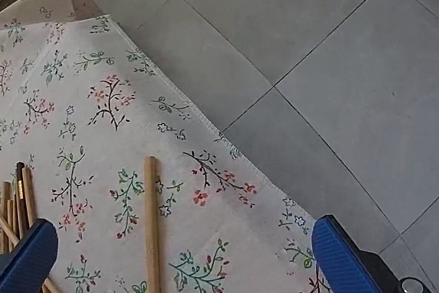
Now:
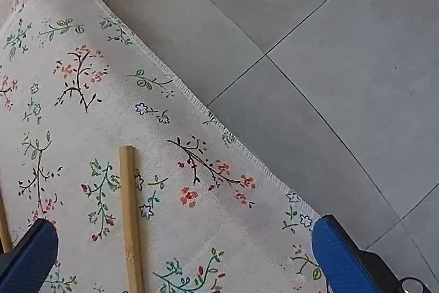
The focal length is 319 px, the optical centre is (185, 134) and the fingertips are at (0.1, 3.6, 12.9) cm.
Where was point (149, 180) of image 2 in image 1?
[168, 184]
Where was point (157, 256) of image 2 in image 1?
[173, 248]
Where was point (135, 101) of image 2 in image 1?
[157, 121]
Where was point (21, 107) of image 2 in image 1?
[57, 126]
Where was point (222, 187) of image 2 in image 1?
[228, 190]
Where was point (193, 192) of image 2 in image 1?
[203, 194]
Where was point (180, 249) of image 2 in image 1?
[192, 241]
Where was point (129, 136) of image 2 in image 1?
[152, 149]
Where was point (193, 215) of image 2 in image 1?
[203, 212]
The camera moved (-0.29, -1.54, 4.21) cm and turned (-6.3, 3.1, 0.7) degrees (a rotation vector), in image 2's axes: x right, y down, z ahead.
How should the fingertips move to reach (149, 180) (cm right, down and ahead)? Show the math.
In image 1: (168, 184)
Lens distortion: small
Without the rotation = (168, 184) rotated by (6.3, -3.1, -0.7) degrees = (151, 149)
Parallax in y = 149 - 180 = -31 px
Pixels from centre = 149 - 134 = 15 px
Depth = (focal length * move down - pixels from centre * move ahead) / parallax = (319 * (-1.54) - 15 * 4.21) / (-31) = (-491.26 - 63.15) / (-31) = -554.41 / (-31) = 17.9 cm
Right of the camera = (x - centre x) * depth / focal length = (149 - 185) * 17.9 / 319 = -2.0 cm
Down from the camera = (y - centre y) * depth / focal length = (180 - 134) * 17.9 / 319 = 2.6 cm
From the fingertips = (right, down, depth) - fingertips = (-2.0, 2.6, 17.9) - (0.1, 3.6, 12.9) = (-2.1, -1.0, 5.0) cm
Is that point where the fingertips would close? no
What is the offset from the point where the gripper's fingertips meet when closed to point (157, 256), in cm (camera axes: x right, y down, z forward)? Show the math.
In image 1: (173, 248)
Lens distortion: small
Without the rotation = (173, 248) rotated by (6.3, -3.1, -0.7) degrees = (157, 210)
Parallax in y = 210 - 256 = -46 px
Pixels from centre = 210 - 134 = 76 px
Depth = (focal length * move down - pixels from centre * move ahead) / parallax = (319 * (-1.54) - 76 * 4.21) / (-46) = (-491.26 - 319.96) / (-46) = -811.22 / (-46) = 17.6 cm
Right of the camera ~ -1.6 cm
Down from the camera ~ 7.1 cm
From the fingertips = (right, down, depth) - fingertips = (-1.6, 7.1, 17.6) - (0.1, 3.6, 12.9) = (-1.7, 3.5, 4.7) cm
Is that point where the fingertips would close? no
